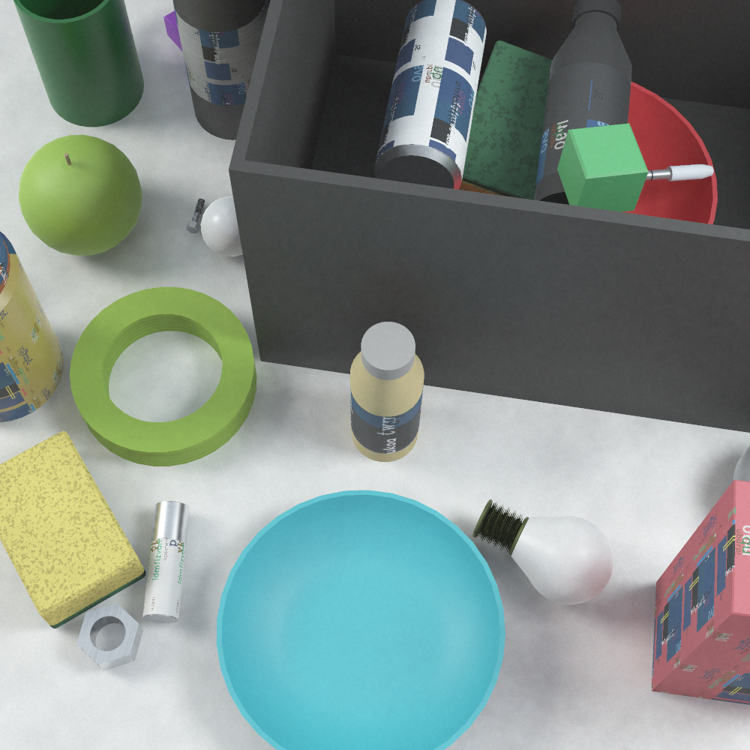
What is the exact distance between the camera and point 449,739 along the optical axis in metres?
0.70

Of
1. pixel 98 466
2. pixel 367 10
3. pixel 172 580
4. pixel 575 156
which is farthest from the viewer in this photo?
pixel 367 10

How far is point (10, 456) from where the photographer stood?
0.80 m

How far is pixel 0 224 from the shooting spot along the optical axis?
34.39 inches

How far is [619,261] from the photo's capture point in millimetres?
652

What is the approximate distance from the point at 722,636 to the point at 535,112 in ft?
1.17

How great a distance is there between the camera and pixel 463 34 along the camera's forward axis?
31.18 inches

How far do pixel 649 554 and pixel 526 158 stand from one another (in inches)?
10.14

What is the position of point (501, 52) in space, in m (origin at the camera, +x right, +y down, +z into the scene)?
(0.081, -0.208, 0.817)

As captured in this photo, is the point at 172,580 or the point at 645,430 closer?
the point at 172,580

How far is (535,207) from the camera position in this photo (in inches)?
24.57

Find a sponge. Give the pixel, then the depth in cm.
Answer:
[62,532], 74.5 cm

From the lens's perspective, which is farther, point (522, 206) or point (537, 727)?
point (537, 727)

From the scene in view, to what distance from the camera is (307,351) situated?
2.647 feet

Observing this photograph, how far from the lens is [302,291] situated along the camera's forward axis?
735 millimetres

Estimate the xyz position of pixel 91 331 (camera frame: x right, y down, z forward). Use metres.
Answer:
(-0.181, -0.028, 0.812)

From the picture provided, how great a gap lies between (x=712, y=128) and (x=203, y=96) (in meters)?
0.36
